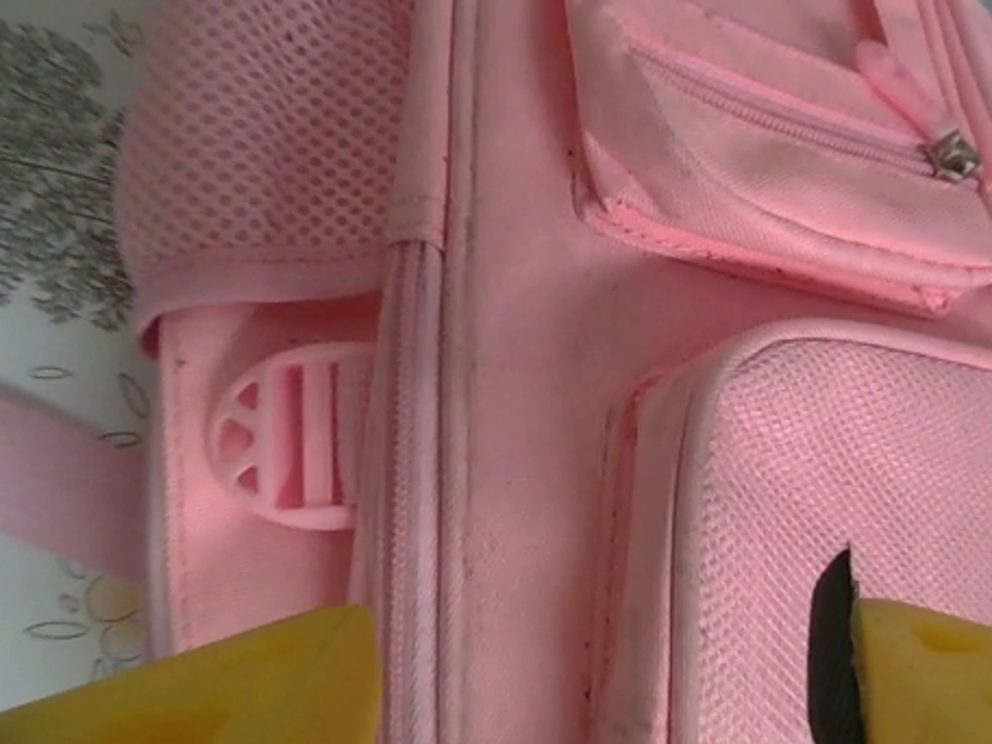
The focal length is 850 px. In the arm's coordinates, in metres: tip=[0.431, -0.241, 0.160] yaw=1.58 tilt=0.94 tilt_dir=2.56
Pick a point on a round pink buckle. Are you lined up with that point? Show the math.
Round pink buckle: pixel (294, 438)
Where the gripper would land if it went straight down: (411, 622)
Error right in the image: about -0.014 m
Error up in the image: about 0.031 m
Image right, in the arm's axes = (cos(yaw), sin(yaw)) = (cos(1.58), sin(1.58)) = (-0.009, 1.000)
Image up, in the arm's axes = (-sin(yaw), cos(yaw)) = (-1.000, -0.009)
Move = error right * image right + error up * image up = -0.014 * (-0.009, 1.000) + 0.031 * (-1.000, -0.009) = (-0.031, -0.014) m
Goal = tip + move = (0.431, -0.241) + (-0.031, -0.014) = (0.400, -0.255) m
Length of the move = sqrt((-0.031)^2 + (-0.014)^2) = 0.034 m
Lined up (within 0.02 m)? 0.034 >= 0.02, so no
